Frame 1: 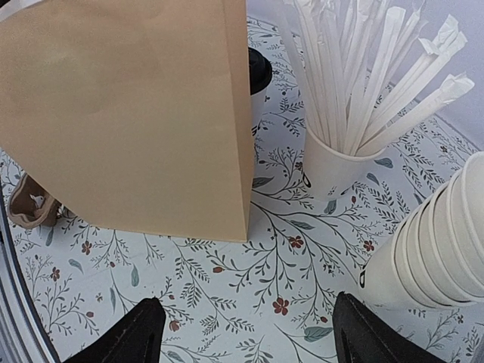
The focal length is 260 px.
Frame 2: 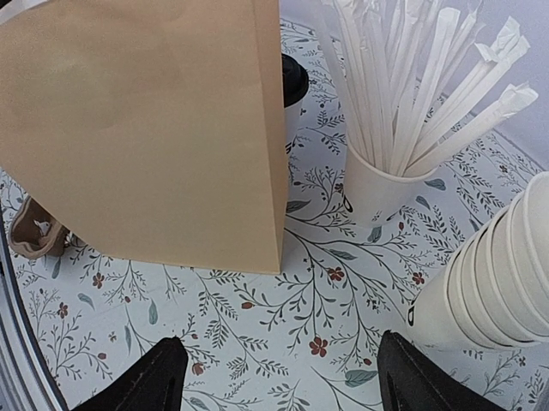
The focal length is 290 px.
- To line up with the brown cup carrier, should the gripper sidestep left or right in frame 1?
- Left.
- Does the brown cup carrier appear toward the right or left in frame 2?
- Left.
